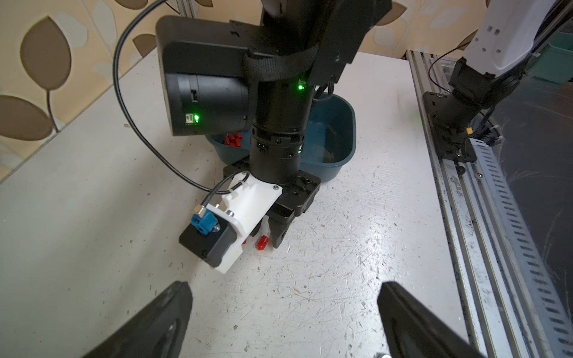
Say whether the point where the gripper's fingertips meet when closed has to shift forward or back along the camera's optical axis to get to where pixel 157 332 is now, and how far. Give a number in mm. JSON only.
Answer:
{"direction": "back", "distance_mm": 23}

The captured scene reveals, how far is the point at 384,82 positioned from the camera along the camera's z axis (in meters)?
0.523

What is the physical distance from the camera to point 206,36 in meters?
0.126

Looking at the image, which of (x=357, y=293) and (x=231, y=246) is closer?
(x=231, y=246)

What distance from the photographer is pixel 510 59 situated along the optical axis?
0.291 m

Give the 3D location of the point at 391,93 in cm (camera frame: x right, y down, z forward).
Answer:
(26.3, -19.4, 49.9)

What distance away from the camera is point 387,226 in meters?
0.312

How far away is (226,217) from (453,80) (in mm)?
464

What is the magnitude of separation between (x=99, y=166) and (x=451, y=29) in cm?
90.6

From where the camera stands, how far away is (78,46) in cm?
40.3

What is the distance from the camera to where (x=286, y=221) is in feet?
0.744

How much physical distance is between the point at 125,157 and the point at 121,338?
1.244 ft

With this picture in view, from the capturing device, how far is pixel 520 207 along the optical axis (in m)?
0.340

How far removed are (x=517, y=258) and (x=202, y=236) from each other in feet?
1.421

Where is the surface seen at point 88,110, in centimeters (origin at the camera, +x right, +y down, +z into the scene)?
(-40.0, -12.6, 40.5)

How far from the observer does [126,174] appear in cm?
33.5

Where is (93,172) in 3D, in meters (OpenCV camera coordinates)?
(-0.320, -0.007, 0.333)

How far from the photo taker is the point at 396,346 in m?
0.083

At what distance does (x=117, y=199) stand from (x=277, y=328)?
29.5cm

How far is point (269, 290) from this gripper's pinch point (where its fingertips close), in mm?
185

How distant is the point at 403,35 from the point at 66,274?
88.8 centimetres

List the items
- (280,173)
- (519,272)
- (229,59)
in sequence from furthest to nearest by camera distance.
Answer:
(519,272) → (280,173) → (229,59)

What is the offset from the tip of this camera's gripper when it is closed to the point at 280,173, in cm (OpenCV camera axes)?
(-0.6, -5.3, 11.3)

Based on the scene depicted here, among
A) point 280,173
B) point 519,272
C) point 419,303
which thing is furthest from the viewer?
point 519,272

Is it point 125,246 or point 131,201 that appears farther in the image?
point 131,201

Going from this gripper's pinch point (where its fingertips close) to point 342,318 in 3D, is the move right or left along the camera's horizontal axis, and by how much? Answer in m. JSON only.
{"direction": "right", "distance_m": 0.069}

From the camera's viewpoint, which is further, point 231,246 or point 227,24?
point 231,246
